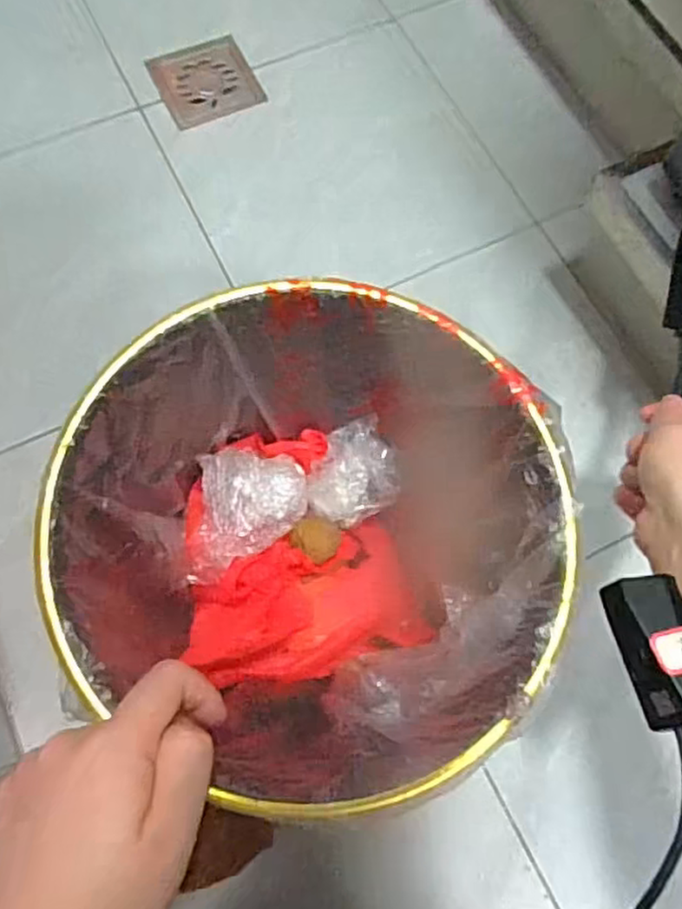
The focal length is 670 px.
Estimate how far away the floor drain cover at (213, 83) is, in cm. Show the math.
Edge pixels: (160, 98), (249, 65)
True span ≈ 9.7 cm
Span in the image = √((249 - 160)² + (98 - 65)²) = 95 px
Depth = focal length · true span / span in the image = 670 · 9.7 / 95 = 68.4 cm
